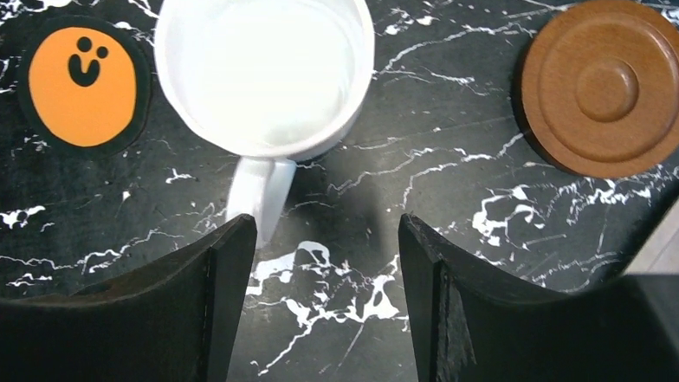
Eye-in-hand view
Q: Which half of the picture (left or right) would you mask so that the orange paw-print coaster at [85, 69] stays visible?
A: right
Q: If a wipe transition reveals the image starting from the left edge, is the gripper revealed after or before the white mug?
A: after
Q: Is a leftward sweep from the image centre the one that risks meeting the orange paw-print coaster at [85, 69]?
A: yes
